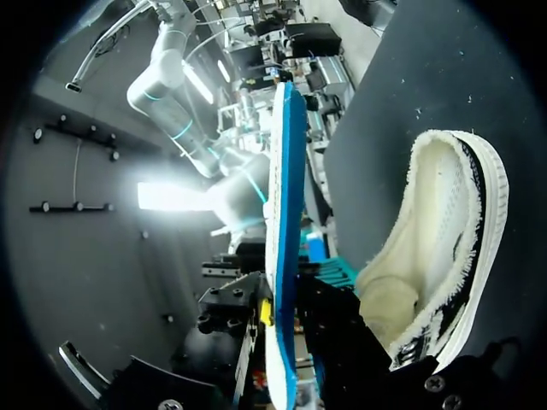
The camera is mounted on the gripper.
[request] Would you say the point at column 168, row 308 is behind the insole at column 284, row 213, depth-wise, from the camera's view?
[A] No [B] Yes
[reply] B
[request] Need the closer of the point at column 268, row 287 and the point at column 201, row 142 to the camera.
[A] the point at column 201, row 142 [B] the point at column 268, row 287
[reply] B
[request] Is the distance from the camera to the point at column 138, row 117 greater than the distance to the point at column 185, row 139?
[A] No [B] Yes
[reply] B
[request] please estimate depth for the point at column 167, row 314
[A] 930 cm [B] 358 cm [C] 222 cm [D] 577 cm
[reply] C
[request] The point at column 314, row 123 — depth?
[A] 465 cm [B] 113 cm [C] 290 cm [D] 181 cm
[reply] C
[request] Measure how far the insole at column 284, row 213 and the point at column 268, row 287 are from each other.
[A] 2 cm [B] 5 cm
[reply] B
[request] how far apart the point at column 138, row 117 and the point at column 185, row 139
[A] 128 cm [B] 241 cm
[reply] B
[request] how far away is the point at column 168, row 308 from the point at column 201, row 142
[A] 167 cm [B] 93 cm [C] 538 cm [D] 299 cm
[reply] D
